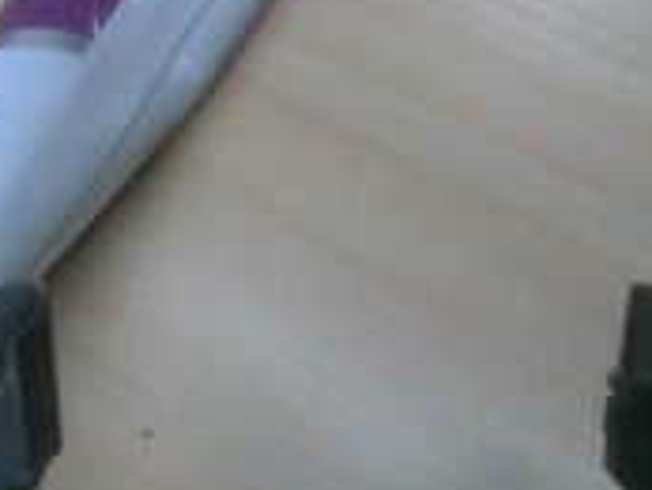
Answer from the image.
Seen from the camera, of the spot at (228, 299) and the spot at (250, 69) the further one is the spot at (250, 69).
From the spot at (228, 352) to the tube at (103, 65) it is 5.1 cm.
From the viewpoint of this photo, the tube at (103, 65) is 13.1 cm away.
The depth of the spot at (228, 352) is 13.6 cm.
